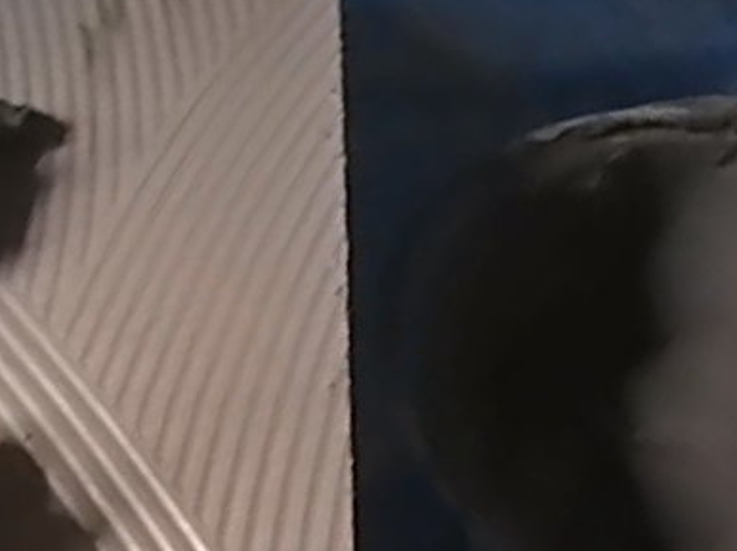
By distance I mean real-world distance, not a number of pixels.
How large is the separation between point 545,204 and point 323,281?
0.200 m

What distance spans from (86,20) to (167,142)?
7.8 centimetres

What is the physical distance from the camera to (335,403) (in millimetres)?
385

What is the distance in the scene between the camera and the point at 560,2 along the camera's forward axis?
38.96 inches

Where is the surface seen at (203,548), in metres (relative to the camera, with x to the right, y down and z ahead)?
(-0.054, 0.090, 0.355)

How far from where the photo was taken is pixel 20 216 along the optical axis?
42.7cm

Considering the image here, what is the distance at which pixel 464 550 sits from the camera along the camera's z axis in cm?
48.6

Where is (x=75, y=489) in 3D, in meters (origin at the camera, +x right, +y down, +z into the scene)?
(-0.100, 0.073, 0.364)

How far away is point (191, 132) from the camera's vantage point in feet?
1.480

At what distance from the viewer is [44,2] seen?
1.595 feet

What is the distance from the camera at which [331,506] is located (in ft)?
1.200

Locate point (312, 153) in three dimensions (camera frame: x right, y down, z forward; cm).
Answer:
(-2.3, -4.8, 44.5)

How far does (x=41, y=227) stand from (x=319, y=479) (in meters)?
0.151

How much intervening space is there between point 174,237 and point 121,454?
0.092 metres

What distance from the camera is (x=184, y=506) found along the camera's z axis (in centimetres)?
36.2

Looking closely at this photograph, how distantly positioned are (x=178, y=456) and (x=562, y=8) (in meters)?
0.714

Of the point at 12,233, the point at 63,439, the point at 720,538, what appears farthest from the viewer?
the point at 720,538

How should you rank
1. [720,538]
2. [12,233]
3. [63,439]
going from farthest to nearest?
[720,538], [12,233], [63,439]

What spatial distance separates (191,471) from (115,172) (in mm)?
134

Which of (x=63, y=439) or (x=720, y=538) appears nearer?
(x=63, y=439)

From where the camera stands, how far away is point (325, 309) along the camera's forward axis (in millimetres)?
406

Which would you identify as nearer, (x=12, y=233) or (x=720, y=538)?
(x=12, y=233)
